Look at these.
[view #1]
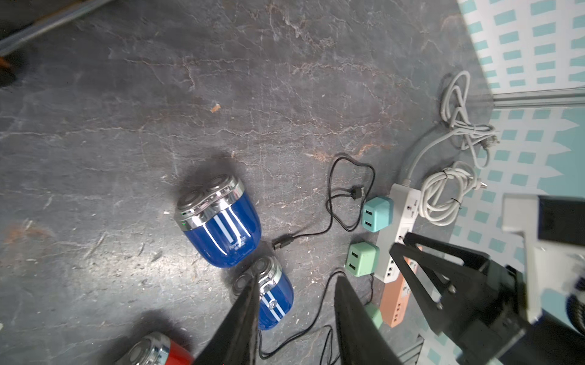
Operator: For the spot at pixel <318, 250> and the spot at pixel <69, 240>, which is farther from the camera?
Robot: the spot at pixel <318, 250>
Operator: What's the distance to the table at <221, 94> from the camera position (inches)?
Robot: about 6.7 inches
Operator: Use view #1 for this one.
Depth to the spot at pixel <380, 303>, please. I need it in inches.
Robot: about 16.5 inches
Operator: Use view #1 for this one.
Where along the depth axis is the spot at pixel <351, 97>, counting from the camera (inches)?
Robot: about 10.1 inches
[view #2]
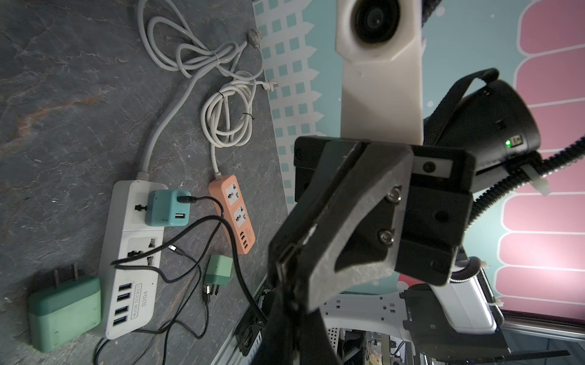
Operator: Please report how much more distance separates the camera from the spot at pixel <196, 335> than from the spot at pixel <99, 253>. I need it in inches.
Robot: about 4.2 inches
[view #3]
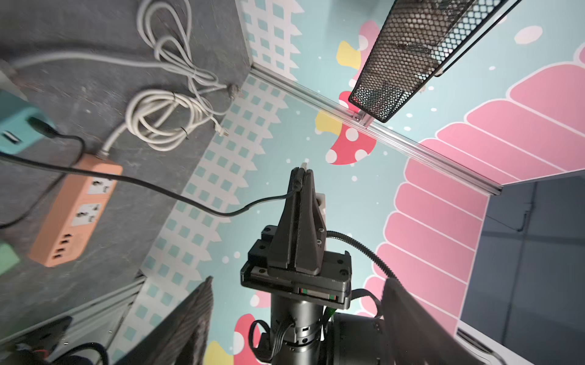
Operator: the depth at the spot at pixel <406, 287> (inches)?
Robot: about 25.2 inches
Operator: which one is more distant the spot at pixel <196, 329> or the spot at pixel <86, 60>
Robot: the spot at pixel <86, 60>
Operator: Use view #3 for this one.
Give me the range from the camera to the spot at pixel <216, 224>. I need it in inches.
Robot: about 25.9 inches
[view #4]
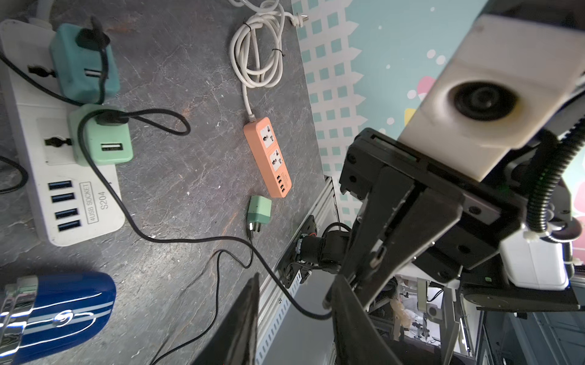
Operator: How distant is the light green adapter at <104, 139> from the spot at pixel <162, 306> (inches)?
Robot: about 8.0 inches
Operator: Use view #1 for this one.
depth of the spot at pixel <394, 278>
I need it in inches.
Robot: about 14.3 inches
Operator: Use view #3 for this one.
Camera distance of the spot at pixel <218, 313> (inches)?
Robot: about 24.0 inches
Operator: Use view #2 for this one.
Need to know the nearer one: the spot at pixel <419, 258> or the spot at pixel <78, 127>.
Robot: the spot at pixel <419, 258>
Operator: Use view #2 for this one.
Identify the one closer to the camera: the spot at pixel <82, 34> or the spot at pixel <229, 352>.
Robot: the spot at pixel <82, 34>
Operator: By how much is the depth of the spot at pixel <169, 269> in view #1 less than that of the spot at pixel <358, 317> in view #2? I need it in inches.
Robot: 8.3 inches
